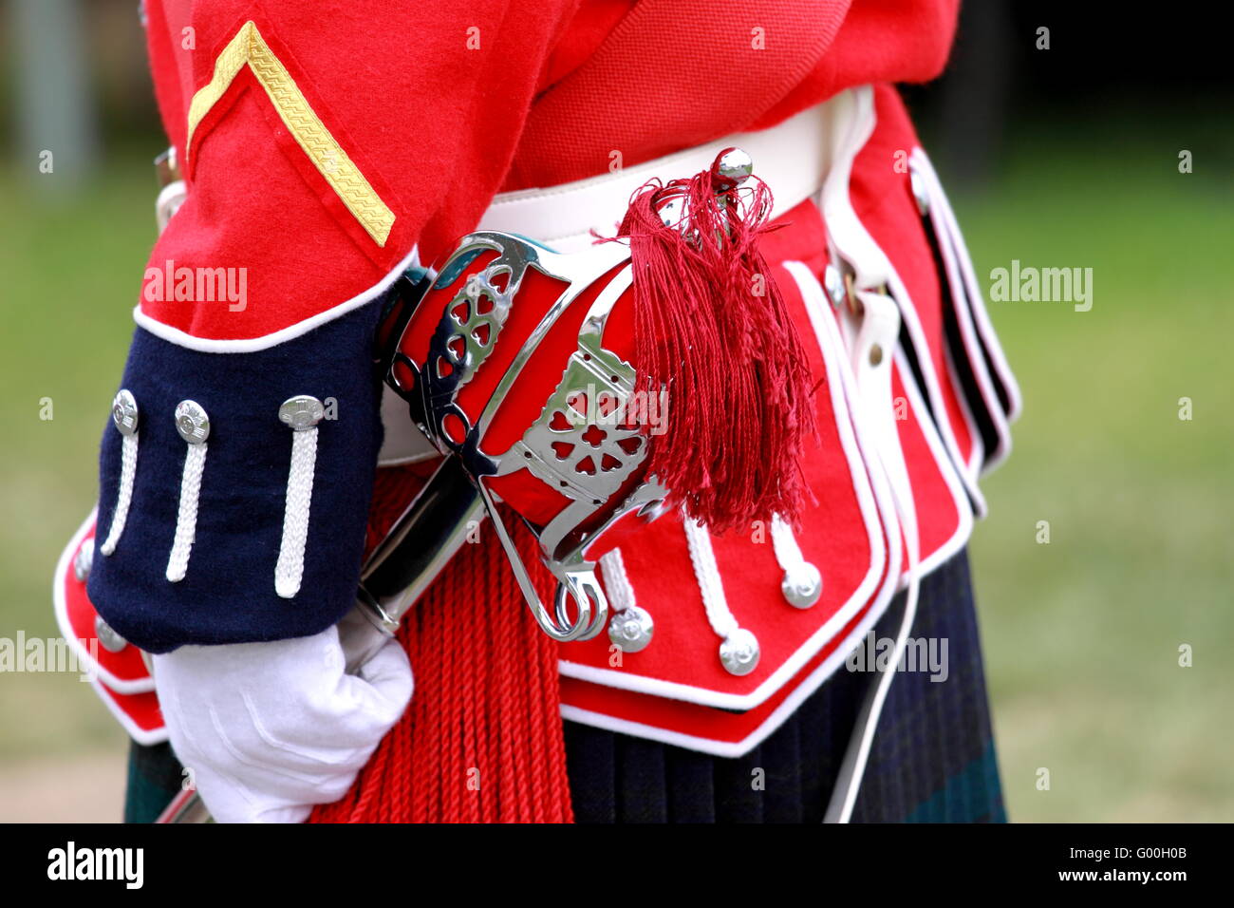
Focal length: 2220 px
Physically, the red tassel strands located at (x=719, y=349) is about fourteen centimetres in length.
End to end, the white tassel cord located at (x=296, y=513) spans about seven centimetres.
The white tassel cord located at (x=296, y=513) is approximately one centimetre in width.
